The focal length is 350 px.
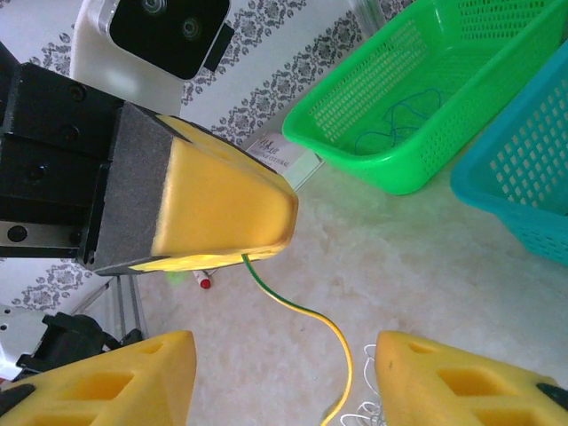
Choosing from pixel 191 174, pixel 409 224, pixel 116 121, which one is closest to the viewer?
pixel 191 174

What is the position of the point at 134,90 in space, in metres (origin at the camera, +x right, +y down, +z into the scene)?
(-0.064, -0.054, 0.148)

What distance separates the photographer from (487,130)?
29.3 cm

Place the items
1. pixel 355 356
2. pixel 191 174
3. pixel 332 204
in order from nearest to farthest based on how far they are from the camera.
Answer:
pixel 191 174 → pixel 355 356 → pixel 332 204

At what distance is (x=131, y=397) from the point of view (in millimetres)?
60

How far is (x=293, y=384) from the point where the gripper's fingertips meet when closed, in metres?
0.296

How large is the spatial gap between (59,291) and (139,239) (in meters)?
0.735

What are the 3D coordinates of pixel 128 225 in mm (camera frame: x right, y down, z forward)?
(-48, 3, 108)

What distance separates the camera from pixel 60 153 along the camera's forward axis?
12.0cm

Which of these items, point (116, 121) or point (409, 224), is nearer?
point (116, 121)

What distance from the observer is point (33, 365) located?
1.184 ft

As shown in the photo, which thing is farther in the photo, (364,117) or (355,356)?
(364,117)

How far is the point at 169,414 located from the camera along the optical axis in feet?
0.242

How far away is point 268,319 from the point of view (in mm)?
432

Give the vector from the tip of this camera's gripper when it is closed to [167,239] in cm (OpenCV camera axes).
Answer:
(-3.3, -2.9, 0.3)

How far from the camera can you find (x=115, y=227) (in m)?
0.113

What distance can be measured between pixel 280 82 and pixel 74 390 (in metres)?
0.745

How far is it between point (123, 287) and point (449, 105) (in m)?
0.636

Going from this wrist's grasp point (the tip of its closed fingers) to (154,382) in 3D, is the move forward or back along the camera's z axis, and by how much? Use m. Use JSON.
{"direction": "back", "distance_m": 0.027}

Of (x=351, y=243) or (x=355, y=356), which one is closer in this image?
(x=355, y=356)

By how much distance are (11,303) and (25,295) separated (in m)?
0.027

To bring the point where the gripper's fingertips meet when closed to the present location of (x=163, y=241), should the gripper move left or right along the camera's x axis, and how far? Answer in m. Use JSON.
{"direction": "left", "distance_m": 0.034}

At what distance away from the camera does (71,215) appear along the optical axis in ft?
0.435

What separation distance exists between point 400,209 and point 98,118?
1.229 feet

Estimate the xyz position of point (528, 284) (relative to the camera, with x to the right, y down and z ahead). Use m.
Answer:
(0.211, 0.059, 0.299)

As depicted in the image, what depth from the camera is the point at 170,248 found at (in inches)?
3.81

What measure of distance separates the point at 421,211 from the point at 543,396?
1.226 feet
